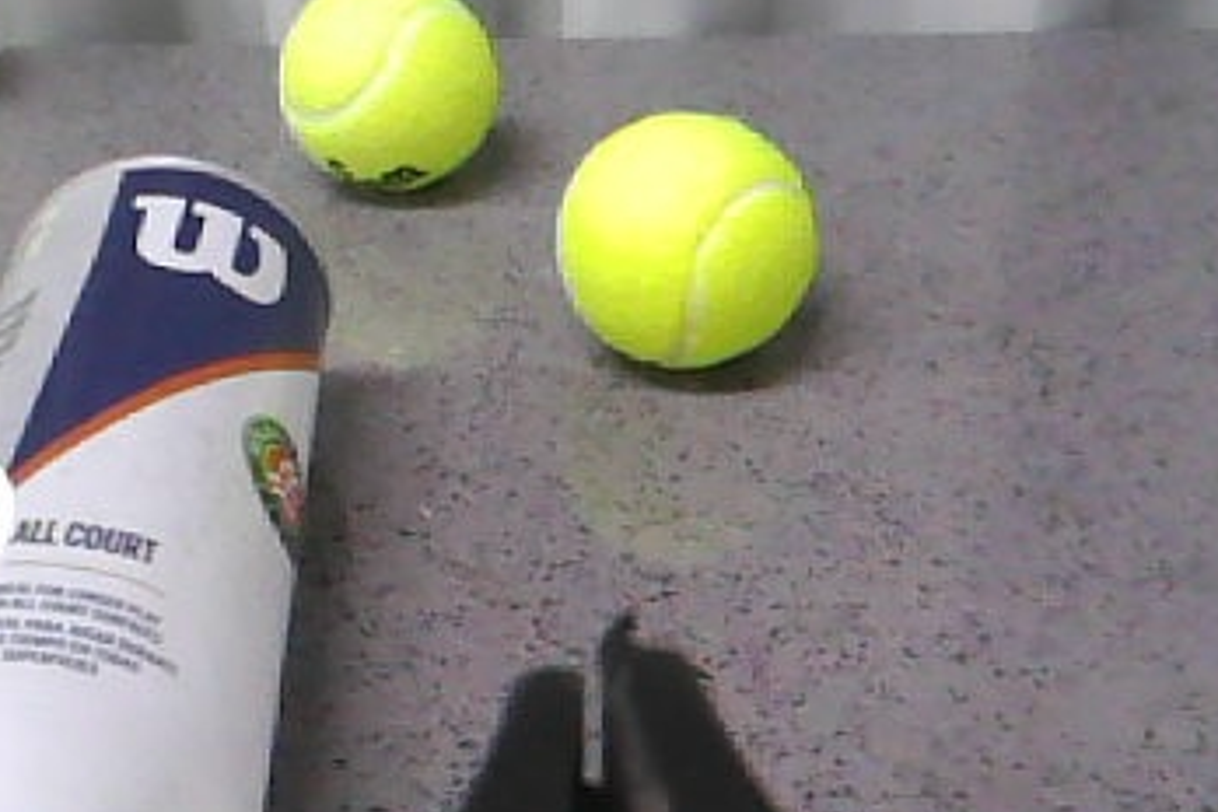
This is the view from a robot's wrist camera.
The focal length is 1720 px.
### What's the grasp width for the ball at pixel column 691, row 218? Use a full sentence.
The true width of the ball at pixel column 691, row 218 is 6.6 centimeters.

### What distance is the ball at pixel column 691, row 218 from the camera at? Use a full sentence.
The z-distance from the camera to the ball at pixel column 691, row 218 is 42.0 centimeters.

